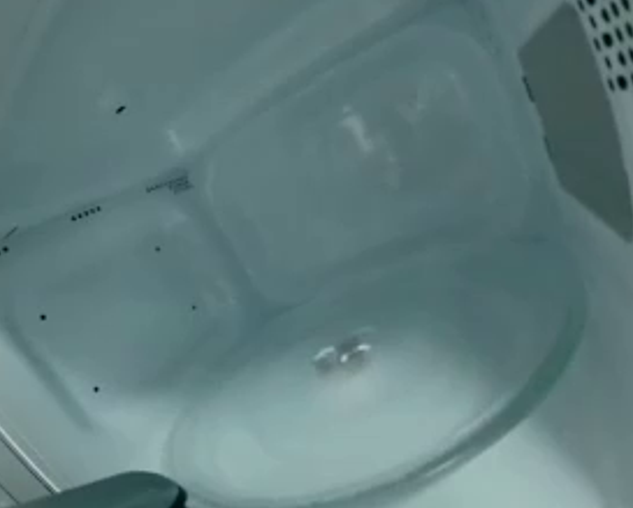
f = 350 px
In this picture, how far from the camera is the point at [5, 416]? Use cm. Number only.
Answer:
13.9
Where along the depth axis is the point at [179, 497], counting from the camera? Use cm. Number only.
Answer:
9.9
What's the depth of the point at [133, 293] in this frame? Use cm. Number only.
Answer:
26.1
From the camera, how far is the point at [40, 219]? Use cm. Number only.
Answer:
19.3
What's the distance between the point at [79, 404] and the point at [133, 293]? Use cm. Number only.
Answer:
10.0
